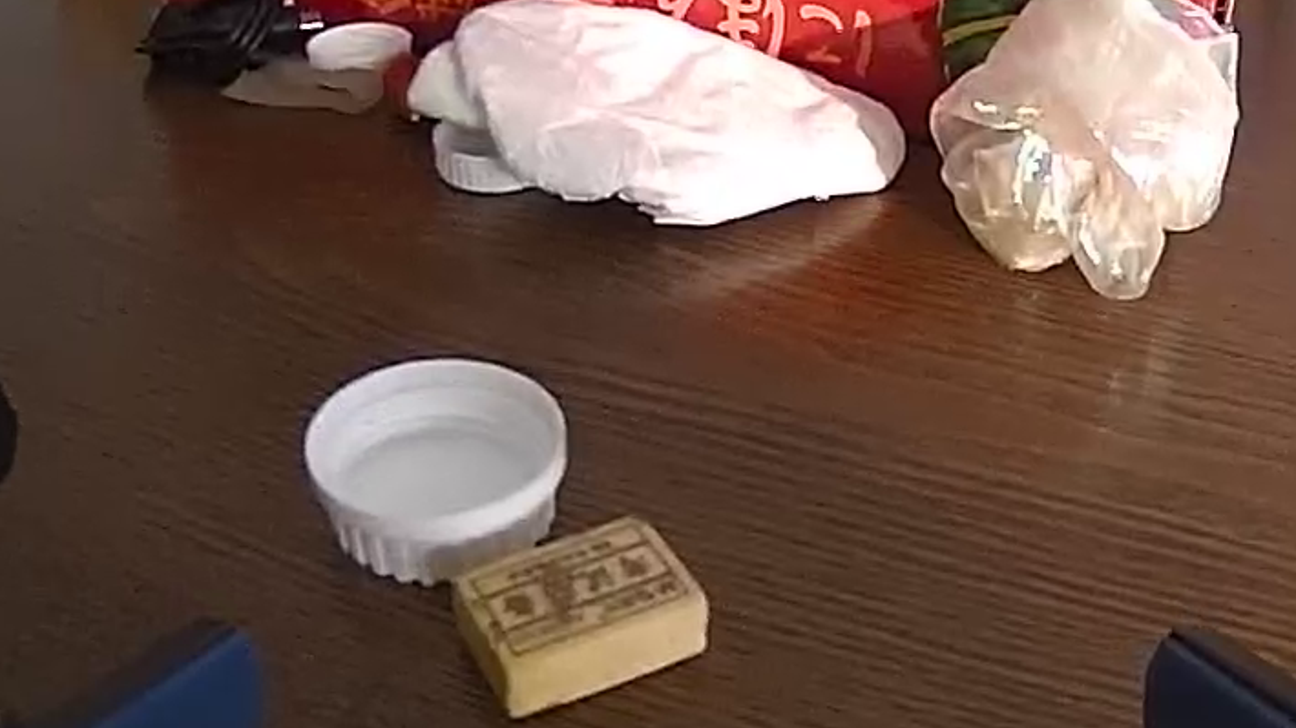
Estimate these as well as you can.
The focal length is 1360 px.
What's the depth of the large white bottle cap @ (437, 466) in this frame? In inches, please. 8.3 in
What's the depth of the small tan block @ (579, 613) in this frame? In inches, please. 7.3 in
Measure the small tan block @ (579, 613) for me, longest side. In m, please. 0.033 m
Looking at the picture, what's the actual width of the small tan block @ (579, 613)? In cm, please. 2.3 cm
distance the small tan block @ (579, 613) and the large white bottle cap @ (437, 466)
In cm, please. 4.0 cm
